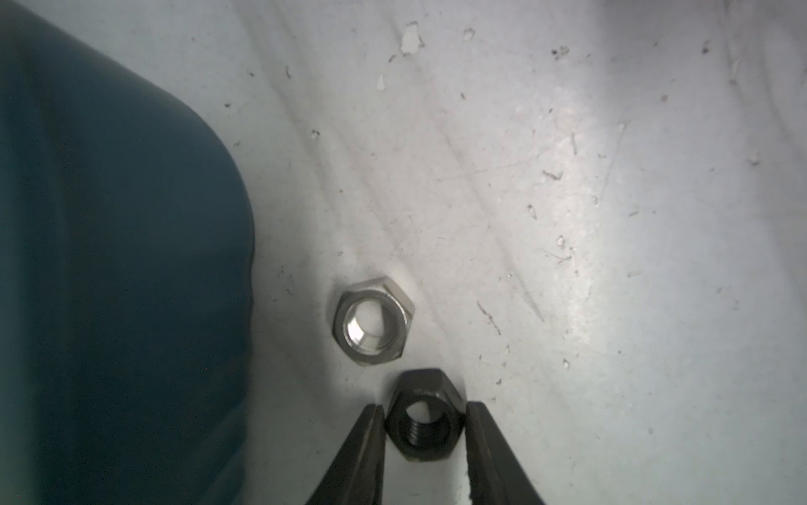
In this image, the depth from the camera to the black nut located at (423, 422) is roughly 10 cm.
